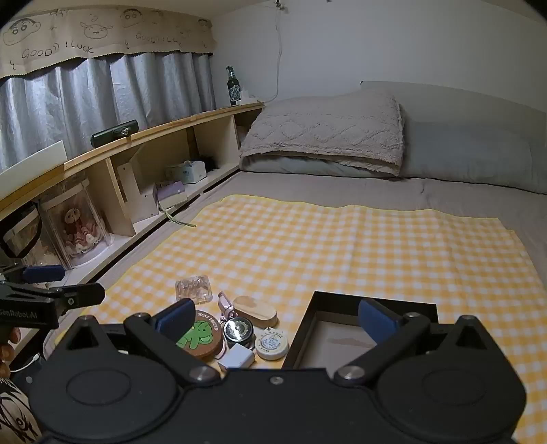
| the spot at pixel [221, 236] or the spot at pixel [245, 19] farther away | The spot at pixel [245, 19] |
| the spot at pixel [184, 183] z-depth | 103.4 cm |
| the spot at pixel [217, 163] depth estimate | 123.8 cm |
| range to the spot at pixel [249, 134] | 108.6 cm |
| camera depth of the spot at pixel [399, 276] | 48.5 cm |
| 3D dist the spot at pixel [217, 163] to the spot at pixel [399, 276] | 104.4 cm |
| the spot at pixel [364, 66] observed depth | 104.2 cm |
